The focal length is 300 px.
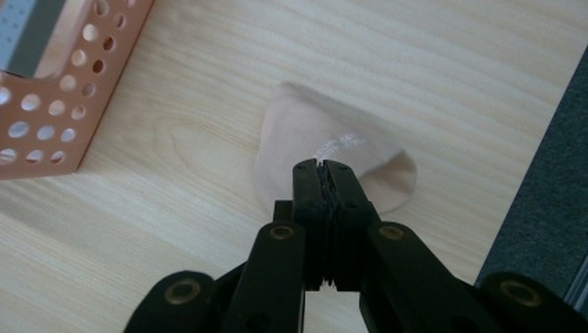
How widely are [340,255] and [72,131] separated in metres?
0.185

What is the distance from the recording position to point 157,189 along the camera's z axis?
0.198 m

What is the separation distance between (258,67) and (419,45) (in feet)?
0.332

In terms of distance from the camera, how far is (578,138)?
0.779 metres

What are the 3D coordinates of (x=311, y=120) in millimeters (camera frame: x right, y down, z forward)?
(11, -28, 186)

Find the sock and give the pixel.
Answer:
(312, 139)

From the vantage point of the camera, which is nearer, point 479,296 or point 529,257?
point 479,296

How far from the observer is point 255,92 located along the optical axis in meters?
0.193

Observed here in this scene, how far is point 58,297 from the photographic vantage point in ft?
0.669

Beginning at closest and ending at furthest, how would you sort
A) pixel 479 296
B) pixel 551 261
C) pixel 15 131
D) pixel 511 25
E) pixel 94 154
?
pixel 479 296 < pixel 15 131 < pixel 511 25 < pixel 94 154 < pixel 551 261

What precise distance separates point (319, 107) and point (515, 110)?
0.118 metres

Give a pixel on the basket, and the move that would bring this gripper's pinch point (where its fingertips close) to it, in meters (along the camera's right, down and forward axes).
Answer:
(63, 89), offset (-0.132, -0.048, 0.048)

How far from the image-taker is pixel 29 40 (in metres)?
0.121

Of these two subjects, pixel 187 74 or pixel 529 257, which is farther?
pixel 529 257

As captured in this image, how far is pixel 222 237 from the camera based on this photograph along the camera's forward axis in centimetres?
19.4

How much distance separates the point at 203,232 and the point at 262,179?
0.171 feet

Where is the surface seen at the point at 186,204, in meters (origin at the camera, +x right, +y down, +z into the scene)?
(-0.070, 0.025, 0.196)

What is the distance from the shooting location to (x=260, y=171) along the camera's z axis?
7.55 inches

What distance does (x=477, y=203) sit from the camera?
182mm
